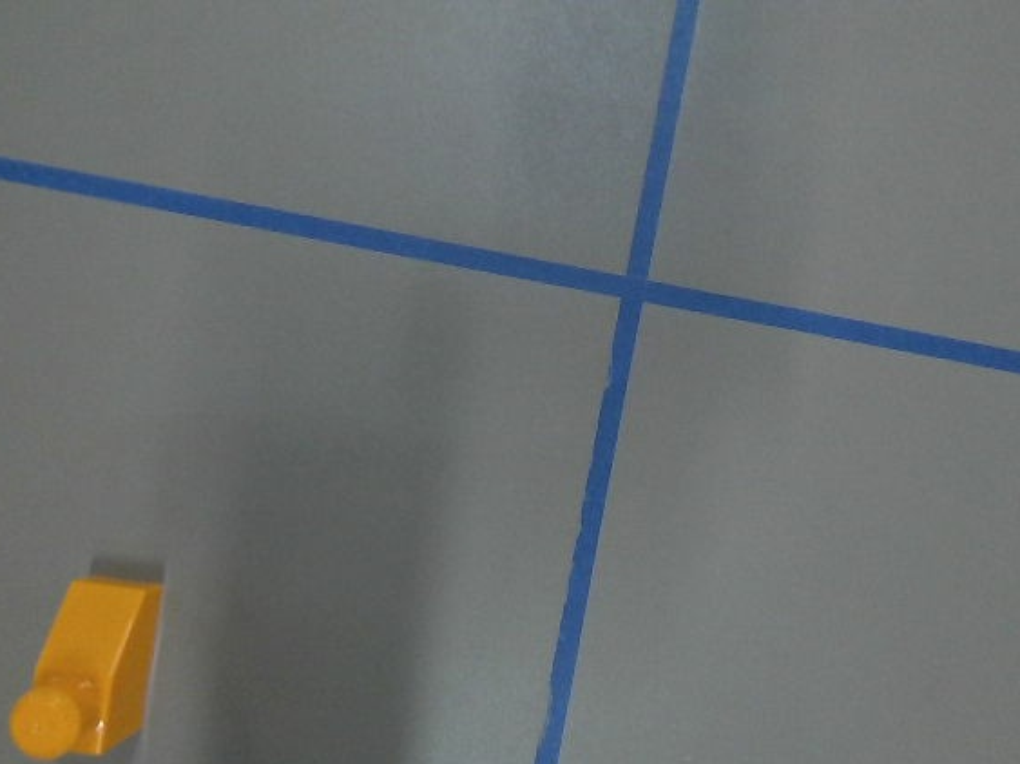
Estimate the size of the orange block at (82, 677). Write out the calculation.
Real size ≈ 6.8 cm
Endpoints: (72, 753), (97, 579)
Size in pixels = √((97 − 72)² + (753 − 579)²) = 176 px
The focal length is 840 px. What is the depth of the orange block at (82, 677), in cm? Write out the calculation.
Depth = focal length × real size / size in pixels = 840 × 6.8 / 176 = 32.5 cm
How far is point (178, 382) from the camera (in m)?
0.370
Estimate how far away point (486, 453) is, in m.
0.372
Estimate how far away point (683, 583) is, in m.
0.372
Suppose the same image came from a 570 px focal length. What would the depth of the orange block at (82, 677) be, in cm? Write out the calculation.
Depth = focal length × real size / size in pixels = 570 × 6.8 / 176 = 22.0 cm
